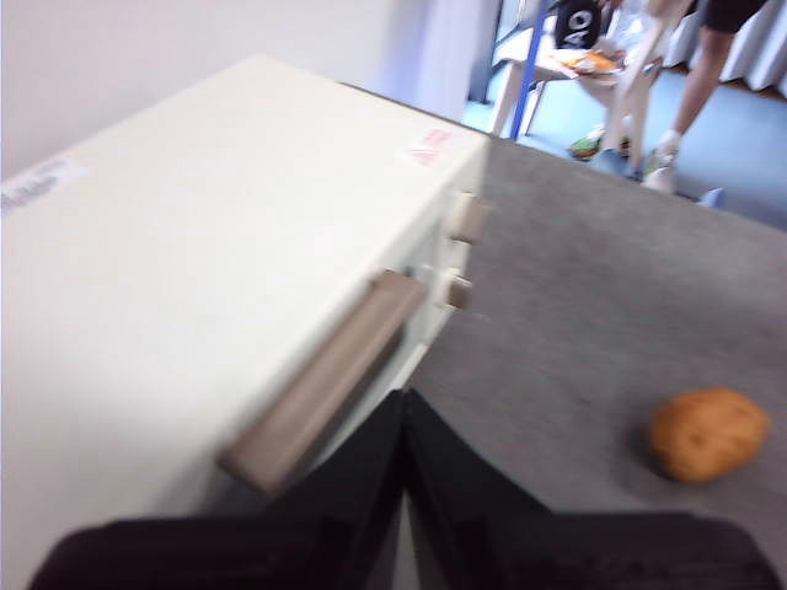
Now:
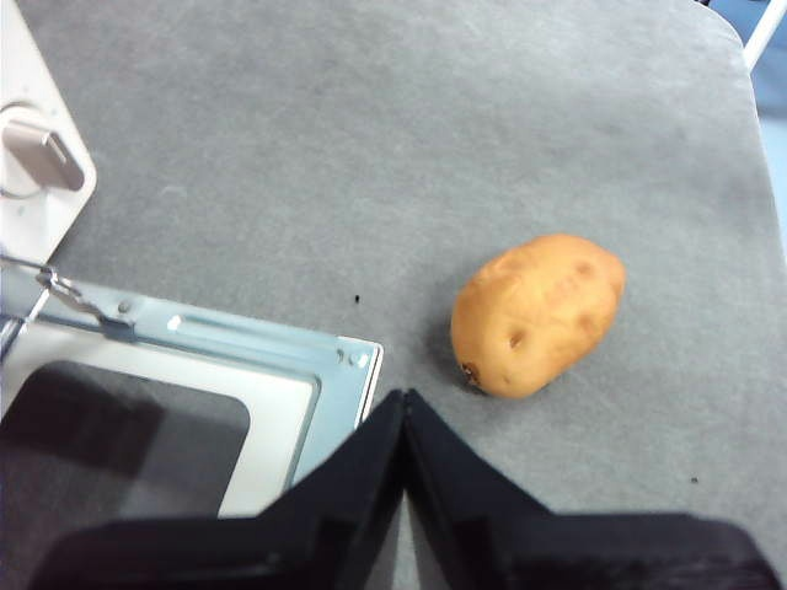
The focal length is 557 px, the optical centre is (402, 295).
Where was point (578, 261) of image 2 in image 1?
[738, 406]
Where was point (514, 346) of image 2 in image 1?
[693, 444]
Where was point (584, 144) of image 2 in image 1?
[746, 339]
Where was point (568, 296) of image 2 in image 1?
[731, 423]
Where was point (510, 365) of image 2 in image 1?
[690, 455]
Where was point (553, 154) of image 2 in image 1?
[723, 341]
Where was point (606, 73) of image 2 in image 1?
[766, 295]
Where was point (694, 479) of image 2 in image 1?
out of view
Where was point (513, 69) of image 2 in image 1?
[697, 281]
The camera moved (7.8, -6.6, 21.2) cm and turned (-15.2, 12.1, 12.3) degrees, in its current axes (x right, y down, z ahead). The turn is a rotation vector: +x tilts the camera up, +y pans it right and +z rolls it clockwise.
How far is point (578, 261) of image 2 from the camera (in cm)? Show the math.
Match in image 1: (738, 406)
Lens distortion: small
Without the rotation = (738, 406) rotated by (15.2, -12.1, -12.3) degrees = (593, 199)
Shift in y = 199 - 261 = -62 px
Pixels from centre = 199 - 295 = -96 px
Depth = (focal length · move down - pixels from centre · move ahead) / shift = (557 · (-6.6) - (-96) · 21.2) / (-62) = (-3676.2 - (-2035.2)) / (-62) = -1641 / (-62) = 26.5 cm
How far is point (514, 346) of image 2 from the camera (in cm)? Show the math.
Match in image 1: (693, 444)
Lens distortion: small
Without the rotation = (693, 444) rotated by (15.2, -12.1, -12.3) degrees = (559, 241)
Shift in y = 241 - 346 = -105 px
Pixels from centre = 241 - 295 = -54 px
Depth = (focal length · move down - pixels from centre · move ahead) / shift = (557 · (-6.6) - (-54) · 21.2) / (-105) = (-3676.2 - (-1144.8)) / (-105) = -2531.4 / (-105) = 24.1 cm
